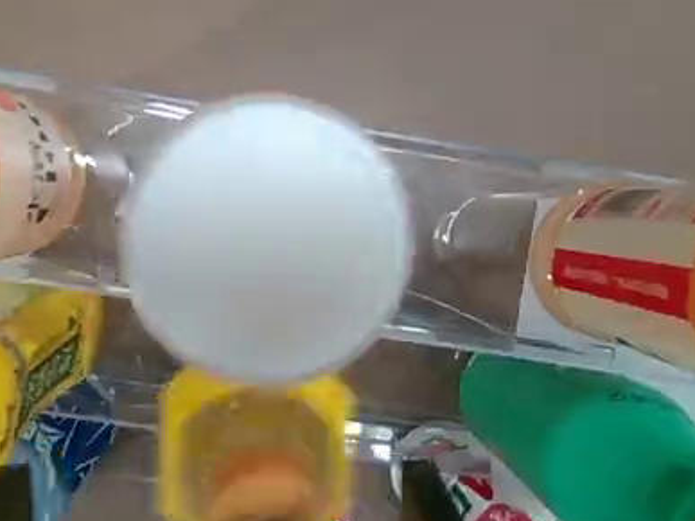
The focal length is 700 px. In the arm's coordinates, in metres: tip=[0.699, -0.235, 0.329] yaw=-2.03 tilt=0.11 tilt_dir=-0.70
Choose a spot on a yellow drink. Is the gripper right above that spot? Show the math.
Yellow drink: pixel (255, 469)
Spot straight below the gripper: (222, 473)
Error right in the image ≈ 0.007 m
Error up in the image ≈ 0.008 m
Image right, in the arm's axes = (cos(yaw), sin(yaw)) = (cos(-2.03), sin(-2.03)) = (-0.443, -0.896)
Image up, in the arm's axes = (-sin(yaw), cos(yaw)) = (0.896, -0.443)
Move = error right × image right + error up × image up = 0.007 × (-0.443, -0.896) + 0.008 × (0.896, -0.443) = (0.004, -0.010) m
Goal = tip + move = (0.699, -0.235) + (0.004, -0.010) = (0.703, -0.245) m
Length of the move = √(0.004² + (-0.010)²) = 0.011 m
Lined up (within 0.02 m)? 0.011 < 0.02, so yes
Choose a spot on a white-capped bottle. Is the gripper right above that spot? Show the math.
White-capped bottle: pixel (268, 236)
Spot straight below the gripper: (222, 473)
Error right in the image ≈ 0.008 m
Error up in the image ≈ 0.054 m
Image right, in the arm's axes = (cos(yaw), sin(yaw)) = (cos(-2.03), sin(-2.03)) = (-0.443, -0.896)
Image up, in the arm's axes = (-sin(yaw), cos(yaw)) = (0.896, -0.443)
Move = error right × image right + error up × image up = 0.008 × (-0.443, -0.896) + 0.054 × (0.896, -0.443) = (0.045, -0.031) m
Goal = tip + move = (0.699, -0.235) + (0.045, -0.031) = (0.744, -0.266) m
Length of the move = √(0.045² + (-0.031)²) = 0.055 m
Lined up (within 0.02 m)? 0.055 ≥ 0.02, so no
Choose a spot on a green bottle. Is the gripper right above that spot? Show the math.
Green bottle: pixel (618, 487)
Spot straight below the gripper: (222, 473)
Error right in the image ≈ 0.137 m
Error up in the image ≈ -0.040 m
Image right, in the arm's axes = (cos(yaw), sin(yaw)) = (cos(-2.03), sin(-2.03)) = (-0.443, -0.896)
Image up, in the arm's axes = (-sin(yaw), cos(yaw)) = (0.896, -0.443)
Move = error right × image right + error up × image up = 0.137 × (-0.443, -0.896) + (-0.040) × (0.896, -0.443) = (-0.097, -0.105) m
Goal = tip + move = (0.699, -0.235) + (-0.097, -0.105) = (0.602, -0.340) m
Length of the move = √((-0.097)² + (-0.105)²) = 0.143 m
Lined up (within 0.02 m)? 0.143 ≥ 0.02, so no
